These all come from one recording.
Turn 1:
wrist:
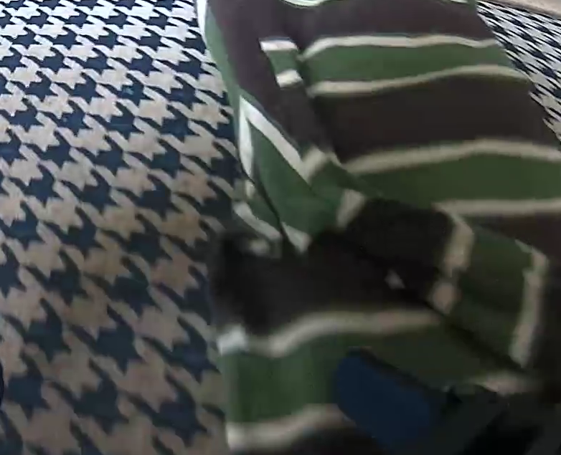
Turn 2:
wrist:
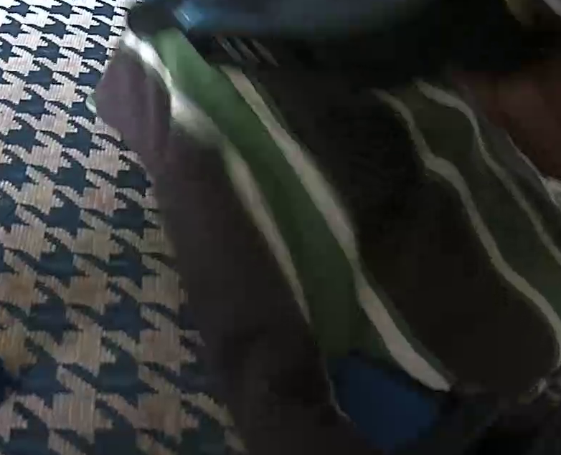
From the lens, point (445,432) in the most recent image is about 8.3 centimetres away.
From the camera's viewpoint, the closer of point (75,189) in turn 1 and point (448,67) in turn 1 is point (75,189) in turn 1.
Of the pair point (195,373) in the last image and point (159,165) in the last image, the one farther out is point (159,165) in the last image.
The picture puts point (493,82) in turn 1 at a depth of 24.7 centimetres.
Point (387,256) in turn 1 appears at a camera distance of 17.9 centimetres.
